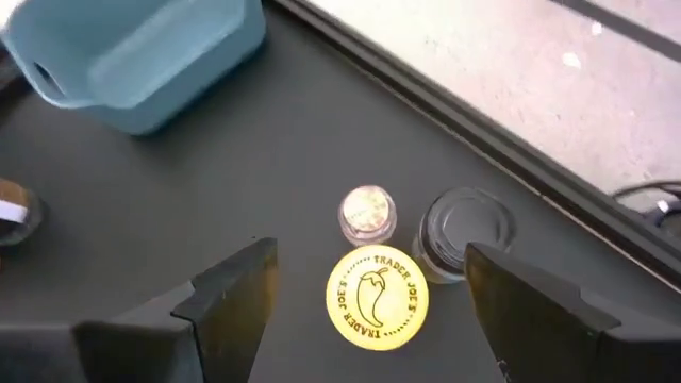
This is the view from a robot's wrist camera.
Input: depth of the yellow-lidded jar
Write "not visible" for anything that's not in the picture.
Output: roughly 16.0 centimetres
